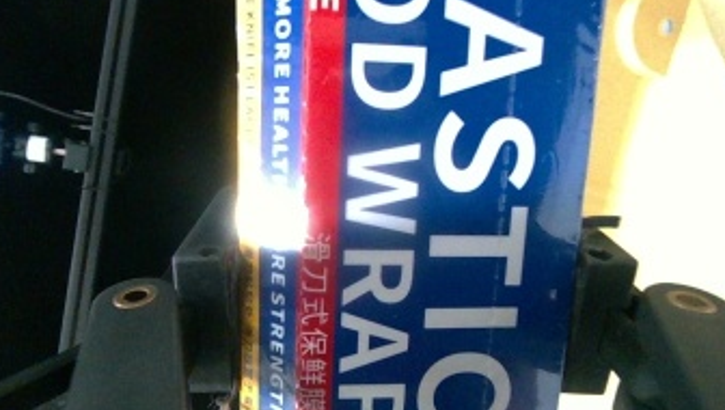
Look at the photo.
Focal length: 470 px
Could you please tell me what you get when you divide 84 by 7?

It is 12.

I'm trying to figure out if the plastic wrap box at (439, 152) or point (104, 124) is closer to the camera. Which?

plastic wrap box at (439, 152)

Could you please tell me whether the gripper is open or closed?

The gripper is partly open, with its jaws on either side of a box.

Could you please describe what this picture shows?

A blue box of plastic food wrap with white lettering and a red stripe is positioned between the two black jaws of a gripper, with a dark area on the left and a bright area on the right.

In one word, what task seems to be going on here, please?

Grasping

